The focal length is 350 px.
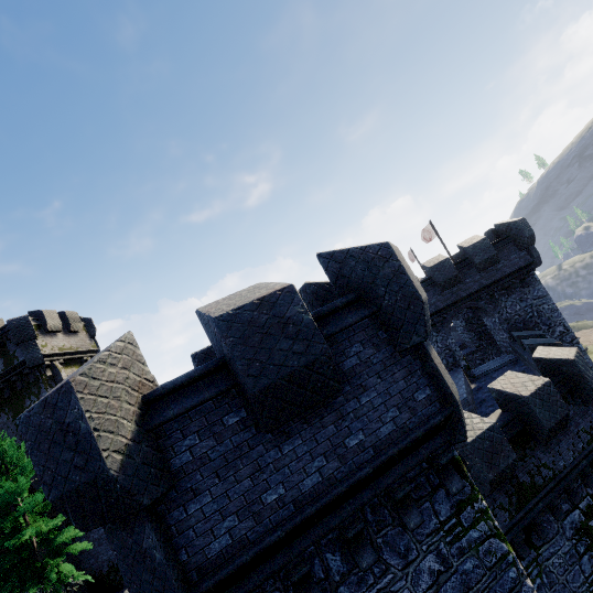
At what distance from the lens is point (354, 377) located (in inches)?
228

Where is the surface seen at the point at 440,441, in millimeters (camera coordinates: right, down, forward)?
(2426, 2469, 5950)

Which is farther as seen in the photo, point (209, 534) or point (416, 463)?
point (416, 463)

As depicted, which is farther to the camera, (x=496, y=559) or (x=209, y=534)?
(x=496, y=559)

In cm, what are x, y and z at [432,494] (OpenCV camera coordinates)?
(235, 344, 603)

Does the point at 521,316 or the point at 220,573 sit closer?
the point at 220,573

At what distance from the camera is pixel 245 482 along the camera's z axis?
479cm

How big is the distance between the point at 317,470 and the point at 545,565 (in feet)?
40.2

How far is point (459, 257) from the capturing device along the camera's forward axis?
33065 millimetres

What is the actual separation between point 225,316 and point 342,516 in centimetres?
341

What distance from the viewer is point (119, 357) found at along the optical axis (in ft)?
15.8

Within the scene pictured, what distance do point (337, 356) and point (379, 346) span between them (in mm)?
815

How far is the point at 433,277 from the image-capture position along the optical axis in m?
23.1

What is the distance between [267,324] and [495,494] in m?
11.2

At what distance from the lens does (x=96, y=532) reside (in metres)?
22.6

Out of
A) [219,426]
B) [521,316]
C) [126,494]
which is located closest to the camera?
[126,494]

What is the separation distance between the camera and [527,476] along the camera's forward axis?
475 inches

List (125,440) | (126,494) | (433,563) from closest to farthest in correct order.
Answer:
(126,494) < (125,440) < (433,563)

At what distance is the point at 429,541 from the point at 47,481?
5.87 m

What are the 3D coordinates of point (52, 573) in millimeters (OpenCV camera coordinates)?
(-12105, 13773, 16226)

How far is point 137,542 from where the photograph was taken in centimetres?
425

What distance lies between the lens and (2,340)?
2437cm

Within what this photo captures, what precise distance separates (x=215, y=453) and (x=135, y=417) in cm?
121
